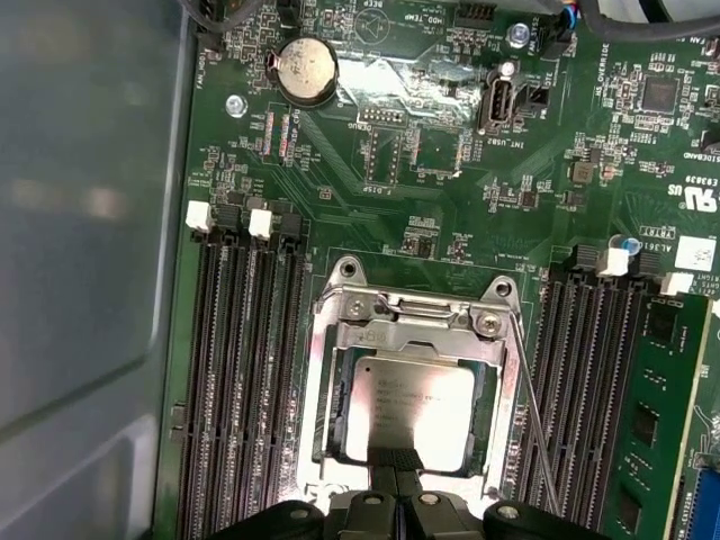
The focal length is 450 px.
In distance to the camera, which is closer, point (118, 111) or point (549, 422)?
point (118, 111)

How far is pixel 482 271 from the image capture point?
160 mm

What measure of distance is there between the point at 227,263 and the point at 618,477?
15.7 centimetres

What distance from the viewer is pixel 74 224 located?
10.8 centimetres

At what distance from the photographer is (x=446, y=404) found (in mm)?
156

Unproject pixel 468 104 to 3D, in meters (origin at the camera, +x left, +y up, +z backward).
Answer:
(-0.038, 0.060, -0.155)

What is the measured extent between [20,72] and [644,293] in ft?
0.590

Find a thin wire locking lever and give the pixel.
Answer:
(534, 420)

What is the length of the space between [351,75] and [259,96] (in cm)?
3.3

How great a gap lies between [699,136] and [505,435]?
0.413ft

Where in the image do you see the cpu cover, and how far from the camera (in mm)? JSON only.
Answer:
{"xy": [410, 334], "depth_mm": 155}

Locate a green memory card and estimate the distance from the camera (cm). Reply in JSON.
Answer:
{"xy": [663, 428], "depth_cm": 13.7}

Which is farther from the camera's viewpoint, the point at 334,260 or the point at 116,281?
the point at 334,260

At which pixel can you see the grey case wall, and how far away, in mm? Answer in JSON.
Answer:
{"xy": [91, 226], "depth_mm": 115}

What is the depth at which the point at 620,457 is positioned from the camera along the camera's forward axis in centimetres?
15.6

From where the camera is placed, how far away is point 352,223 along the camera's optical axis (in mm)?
159

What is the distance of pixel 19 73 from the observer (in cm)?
8.6

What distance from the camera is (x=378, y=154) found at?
0.157 m

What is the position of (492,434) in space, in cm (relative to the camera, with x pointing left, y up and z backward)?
(-4.9, -5.8, -16.3)

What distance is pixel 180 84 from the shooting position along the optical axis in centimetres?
15.2
